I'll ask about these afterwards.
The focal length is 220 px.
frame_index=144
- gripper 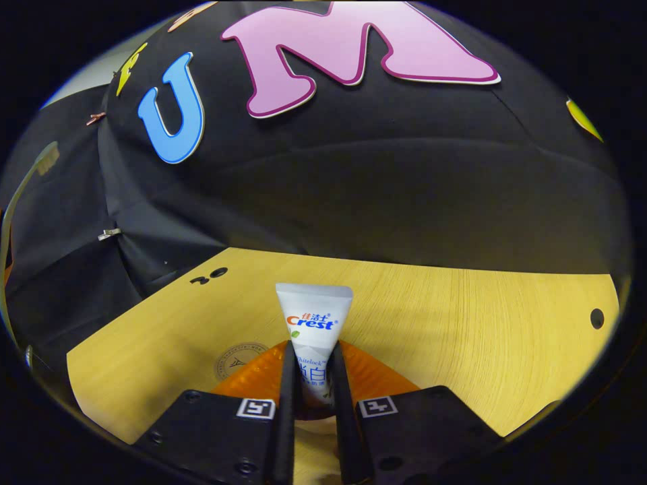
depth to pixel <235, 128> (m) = 0.326
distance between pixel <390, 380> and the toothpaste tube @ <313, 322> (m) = 0.055
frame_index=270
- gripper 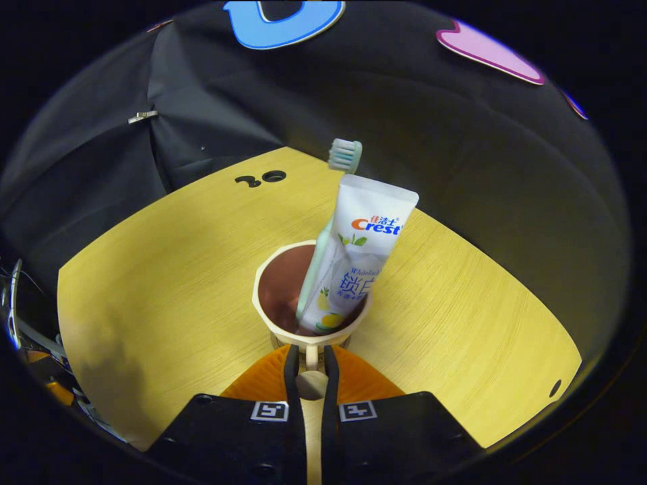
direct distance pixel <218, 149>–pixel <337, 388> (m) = 0.809
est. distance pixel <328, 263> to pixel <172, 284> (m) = 0.280
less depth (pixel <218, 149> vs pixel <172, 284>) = pixel <172, 284>
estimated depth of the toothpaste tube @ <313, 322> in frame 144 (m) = 0.109
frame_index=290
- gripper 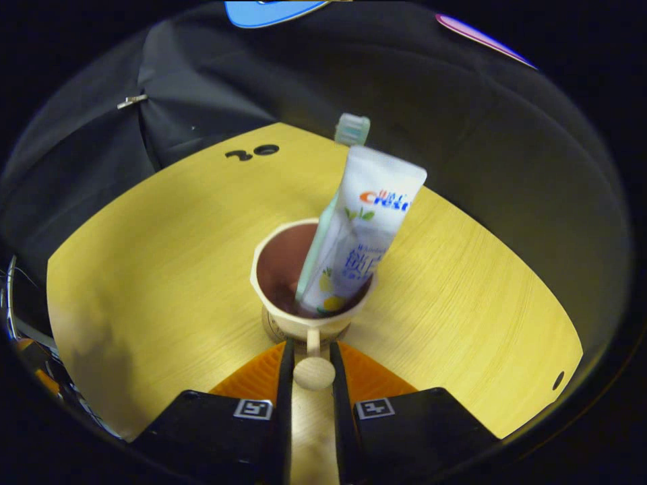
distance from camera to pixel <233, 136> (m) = 0.597
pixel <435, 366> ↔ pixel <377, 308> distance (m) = 0.110
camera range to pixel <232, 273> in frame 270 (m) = 0.288
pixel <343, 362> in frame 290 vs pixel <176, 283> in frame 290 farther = pixel <176, 283> in frame 290
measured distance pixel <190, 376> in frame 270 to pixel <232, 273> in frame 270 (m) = 0.176
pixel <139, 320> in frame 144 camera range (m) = 0.353
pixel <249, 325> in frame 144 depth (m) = 0.312
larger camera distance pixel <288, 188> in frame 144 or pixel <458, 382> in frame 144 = pixel <288, 188> in frame 144
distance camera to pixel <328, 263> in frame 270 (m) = 0.121
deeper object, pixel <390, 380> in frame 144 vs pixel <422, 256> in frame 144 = pixel <422, 256> in frame 144
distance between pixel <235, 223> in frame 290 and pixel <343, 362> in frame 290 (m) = 0.259
